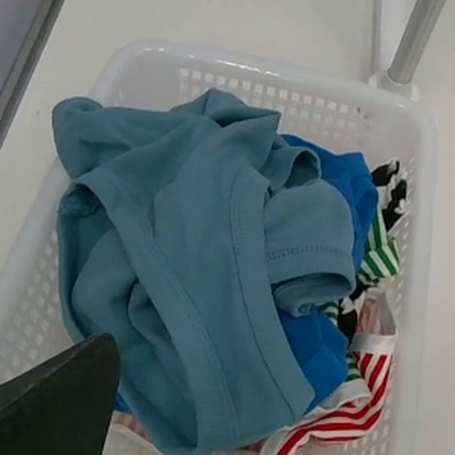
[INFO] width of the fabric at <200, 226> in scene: 7.1 inches
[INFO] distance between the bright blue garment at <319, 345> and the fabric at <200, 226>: 3.7 inches
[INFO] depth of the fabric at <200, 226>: 12.9 inches
